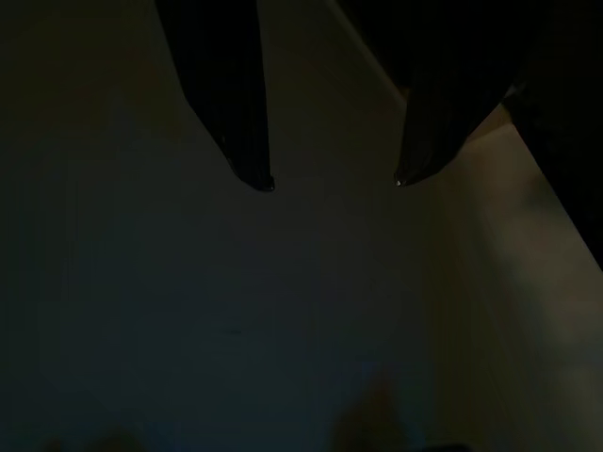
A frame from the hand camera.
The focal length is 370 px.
How far does the surface at x=433, y=132 lie from the point of view of this shot? I need it in mm. Use a full sentence.
Answer:
The camera is separated from the surface at x=433, y=132 by 82 millimetres.
What is the depth value of the surface at x=431, y=131? I need it in mm. Use a full sentence.
Answer:
In this image, the depth of the surface at x=431, y=131 is roughly 82 millimetres.
